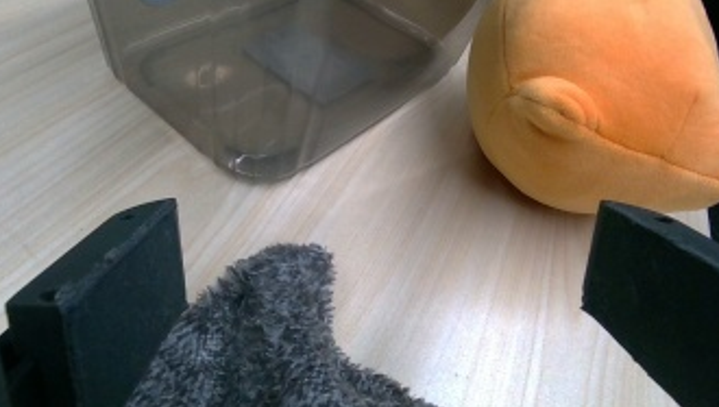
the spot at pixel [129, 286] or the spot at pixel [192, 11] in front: spot at pixel [129, 286]
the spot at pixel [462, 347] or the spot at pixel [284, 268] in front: spot at pixel [284, 268]
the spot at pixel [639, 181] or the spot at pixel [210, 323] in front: spot at pixel [210, 323]
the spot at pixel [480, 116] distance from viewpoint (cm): 21.9
